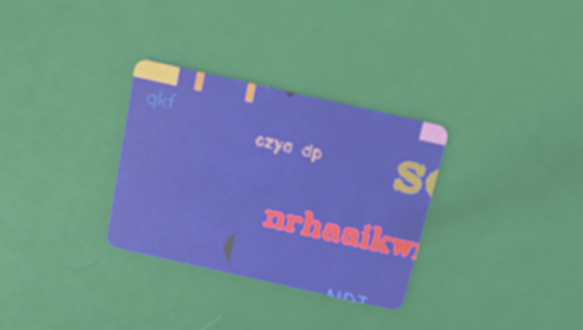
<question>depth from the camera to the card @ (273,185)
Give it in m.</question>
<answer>~0.16 m</answer>
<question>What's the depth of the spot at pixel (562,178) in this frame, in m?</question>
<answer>~0.16 m</answer>
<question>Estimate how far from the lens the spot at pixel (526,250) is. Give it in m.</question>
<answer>~0.16 m</answer>
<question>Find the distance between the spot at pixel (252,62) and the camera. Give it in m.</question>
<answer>~0.16 m</answer>
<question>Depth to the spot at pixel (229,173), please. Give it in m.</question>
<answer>~0.16 m</answer>
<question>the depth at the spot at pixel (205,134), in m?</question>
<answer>~0.16 m</answer>
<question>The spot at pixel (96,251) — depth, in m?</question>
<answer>~0.17 m</answer>
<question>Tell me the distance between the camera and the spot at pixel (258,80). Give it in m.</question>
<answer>~0.16 m</answer>
